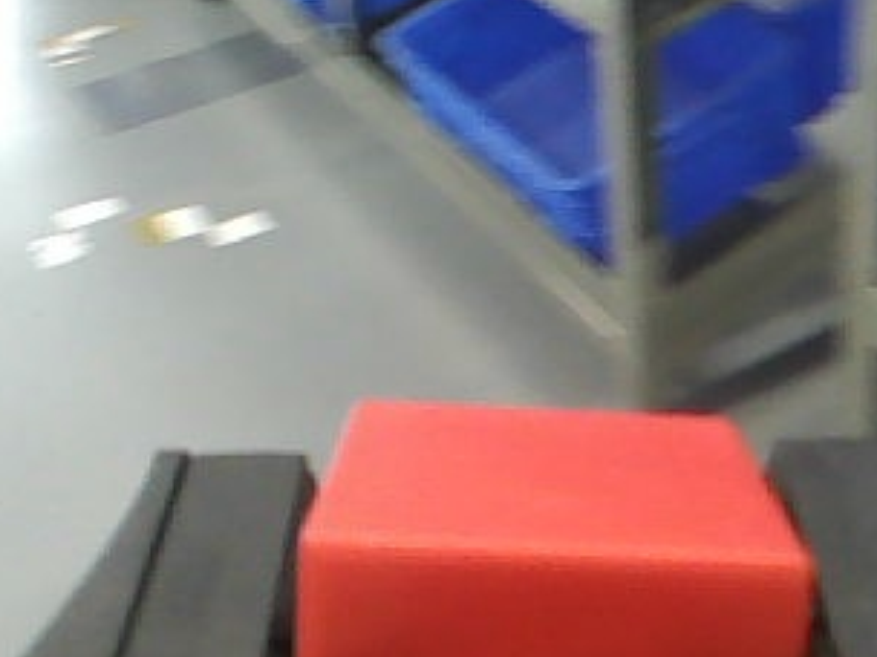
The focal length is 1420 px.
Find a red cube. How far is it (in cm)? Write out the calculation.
Location: (555, 606)
Edges: (295, 648), (806, 648)
Apparent size = 806 - 295 = 511 px
Physical size ~ 3.3 cm
Depth = focal length * physical size / apparent size = 1420 * 3.3 / 511 = 9.2 cm
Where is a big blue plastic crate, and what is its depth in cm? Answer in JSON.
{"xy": [497, 70], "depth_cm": 177.8}
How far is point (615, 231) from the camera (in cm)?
137.8
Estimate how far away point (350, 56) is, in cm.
185.4
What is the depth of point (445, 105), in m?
1.60
